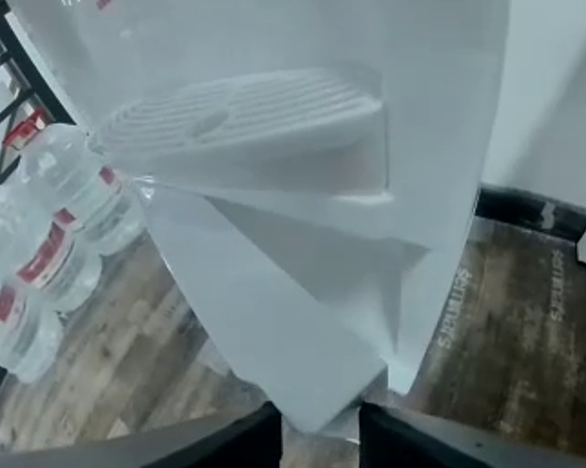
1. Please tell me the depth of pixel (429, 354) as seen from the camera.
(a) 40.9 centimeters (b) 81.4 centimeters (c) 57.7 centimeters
(a)
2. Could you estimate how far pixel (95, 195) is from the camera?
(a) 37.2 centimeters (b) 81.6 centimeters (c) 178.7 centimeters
(b)
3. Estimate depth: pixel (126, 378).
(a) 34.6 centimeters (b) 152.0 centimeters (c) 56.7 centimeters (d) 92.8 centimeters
(c)
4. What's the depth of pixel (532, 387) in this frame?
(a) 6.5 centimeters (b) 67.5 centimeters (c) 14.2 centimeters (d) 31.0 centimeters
(d)
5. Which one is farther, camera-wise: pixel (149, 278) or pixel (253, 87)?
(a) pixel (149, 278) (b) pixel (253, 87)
(a)
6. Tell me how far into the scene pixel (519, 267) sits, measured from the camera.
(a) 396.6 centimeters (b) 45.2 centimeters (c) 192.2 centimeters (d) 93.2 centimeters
(b)
